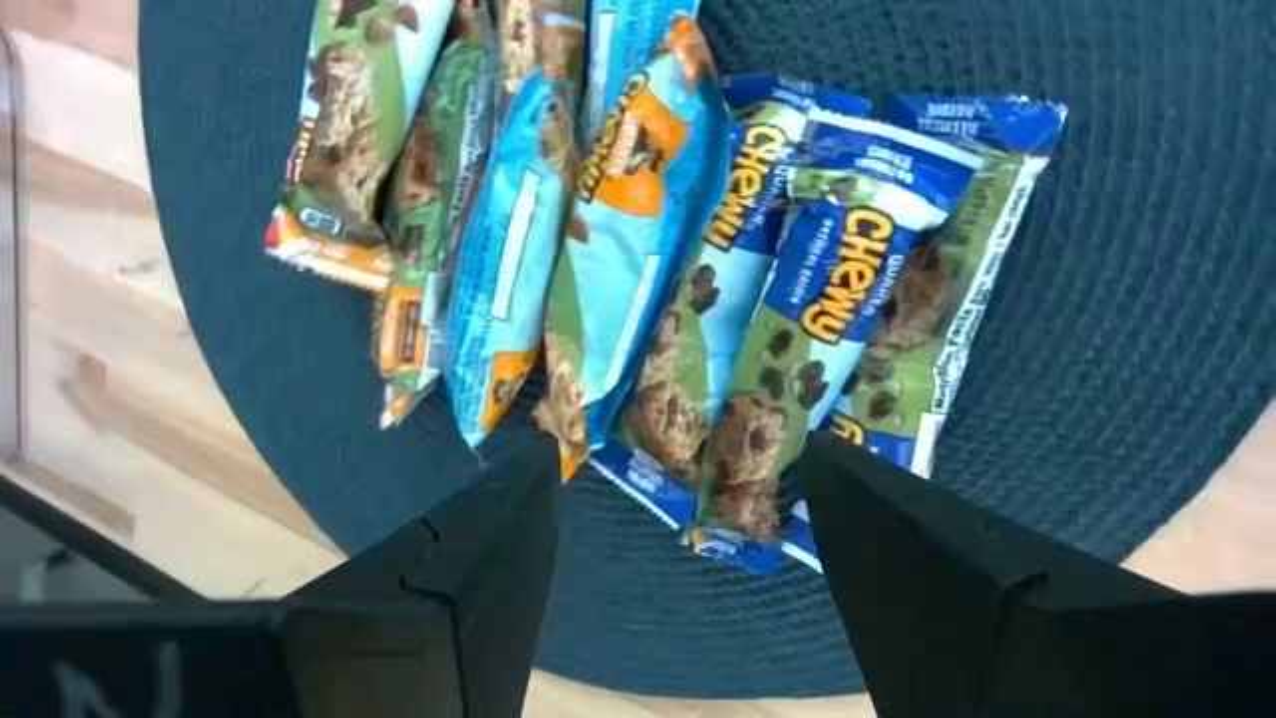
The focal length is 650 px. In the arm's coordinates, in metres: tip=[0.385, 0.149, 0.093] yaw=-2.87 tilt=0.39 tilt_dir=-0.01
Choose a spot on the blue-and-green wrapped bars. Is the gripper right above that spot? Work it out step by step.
Blue-and-green wrapped bars: at (838, 300)
Going straight down, the gripper lands at: (770, 364)
Error right in the picture: about 0.016 m
Error up in the picture: about 0.018 m
Picture right, in the arm's axes = (cos(yaw), sin(yaw)) = (cos(-2.87), sin(-2.87)) = (-0.963, -0.268)
Picture up, in the arm's axes = (-sin(yaw), cos(yaw)) = (0.268, -0.963)
Move = error right * picture right + error up * picture up = 0.016 * (-0.963, -0.268) + 0.018 * (0.268, -0.963) = (-0.011, -0.022) m
New position = tip + move = (0.385, 0.149) + (-0.011, -0.022) = (0.374, 0.127) m
Distance to move = sqrt((-0.011)^2 + (-0.022)^2) = 0.025 m
Lined up (within 0.02 m)? 0.025 >= 0.02, so no
